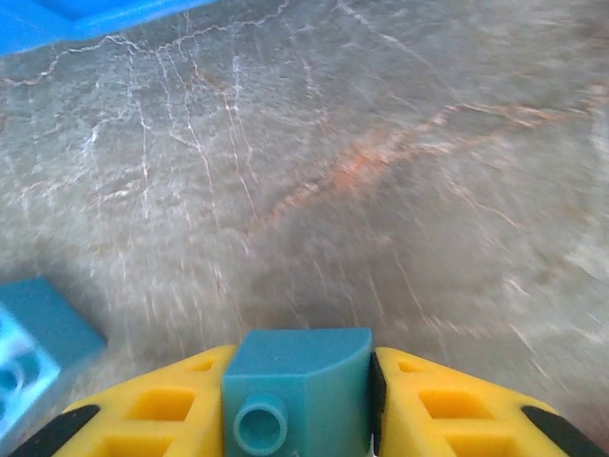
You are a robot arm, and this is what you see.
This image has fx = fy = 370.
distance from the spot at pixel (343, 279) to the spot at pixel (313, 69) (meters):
0.06
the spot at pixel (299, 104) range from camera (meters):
0.10
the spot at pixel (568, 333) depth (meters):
0.10
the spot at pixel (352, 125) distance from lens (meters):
0.10
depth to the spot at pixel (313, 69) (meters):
0.10
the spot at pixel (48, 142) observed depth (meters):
0.12
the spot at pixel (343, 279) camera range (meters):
0.11
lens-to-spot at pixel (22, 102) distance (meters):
0.12
